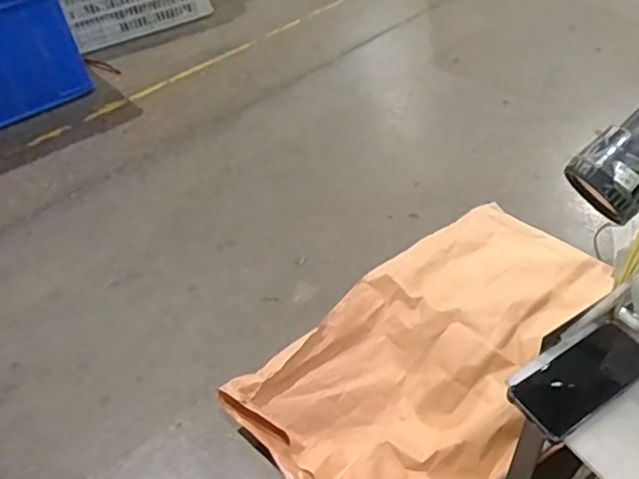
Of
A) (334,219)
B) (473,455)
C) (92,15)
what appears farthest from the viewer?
(92,15)

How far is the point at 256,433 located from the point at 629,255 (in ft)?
2.131

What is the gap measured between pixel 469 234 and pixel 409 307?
211mm

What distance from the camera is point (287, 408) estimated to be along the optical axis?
1.037m

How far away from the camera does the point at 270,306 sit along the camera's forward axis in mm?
1277

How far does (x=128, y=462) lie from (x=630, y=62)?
1.649 meters

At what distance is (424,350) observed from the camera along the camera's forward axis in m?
1.065

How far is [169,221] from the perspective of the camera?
145.9cm

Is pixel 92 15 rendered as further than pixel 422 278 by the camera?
Yes

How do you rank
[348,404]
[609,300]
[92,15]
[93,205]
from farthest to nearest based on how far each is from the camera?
[92,15], [93,205], [348,404], [609,300]

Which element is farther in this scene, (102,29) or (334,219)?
(102,29)

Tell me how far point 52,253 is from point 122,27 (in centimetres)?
103.5

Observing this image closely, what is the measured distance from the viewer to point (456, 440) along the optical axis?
0.932 metres

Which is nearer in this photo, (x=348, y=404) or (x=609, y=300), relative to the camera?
(x=609, y=300)

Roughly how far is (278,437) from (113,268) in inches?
22.23

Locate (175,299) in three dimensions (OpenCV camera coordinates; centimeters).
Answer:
(-28.1, 12.4, 131.4)

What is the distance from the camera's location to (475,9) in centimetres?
211.0

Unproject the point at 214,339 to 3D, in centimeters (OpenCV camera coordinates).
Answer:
(-19.5, 19.6, 124.3)

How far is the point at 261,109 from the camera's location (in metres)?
1.792

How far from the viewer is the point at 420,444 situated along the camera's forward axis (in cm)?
95.0

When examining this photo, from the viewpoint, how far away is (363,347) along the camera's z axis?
1.088 m

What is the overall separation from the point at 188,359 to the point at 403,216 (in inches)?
22.02

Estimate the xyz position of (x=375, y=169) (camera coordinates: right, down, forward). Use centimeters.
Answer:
(14.7, -17.2, 155.8)
